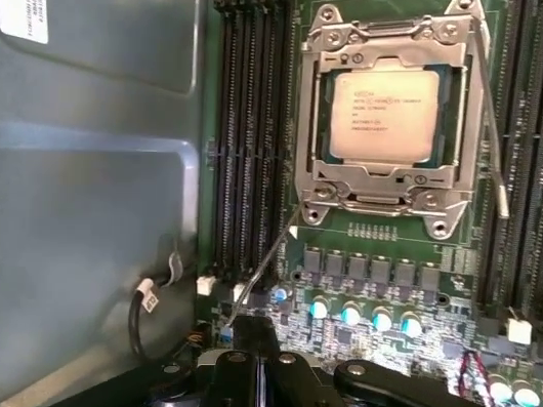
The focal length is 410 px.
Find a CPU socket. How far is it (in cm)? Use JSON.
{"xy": [389, 121], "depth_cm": 17.3}
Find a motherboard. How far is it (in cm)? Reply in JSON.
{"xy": [378, 93], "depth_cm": 17.3}
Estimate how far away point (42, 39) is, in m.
0.123
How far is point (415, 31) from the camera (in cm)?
16.7
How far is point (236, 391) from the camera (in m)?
0.093
